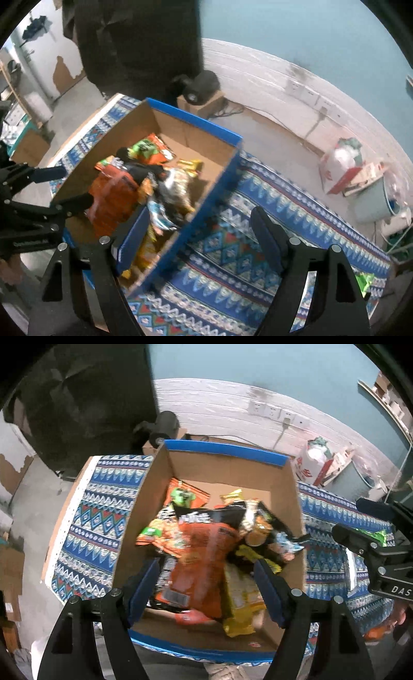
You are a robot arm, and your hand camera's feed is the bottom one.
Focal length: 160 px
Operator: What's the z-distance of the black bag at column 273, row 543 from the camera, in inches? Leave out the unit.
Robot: 6.6
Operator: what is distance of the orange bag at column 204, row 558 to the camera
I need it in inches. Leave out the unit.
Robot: 6.4
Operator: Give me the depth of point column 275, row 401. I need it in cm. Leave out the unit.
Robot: 57.2
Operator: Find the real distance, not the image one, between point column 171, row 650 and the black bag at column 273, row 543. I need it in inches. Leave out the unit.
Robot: 6.6
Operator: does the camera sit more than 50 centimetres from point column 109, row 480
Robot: Nope.
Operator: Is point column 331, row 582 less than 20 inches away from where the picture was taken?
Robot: Yep.
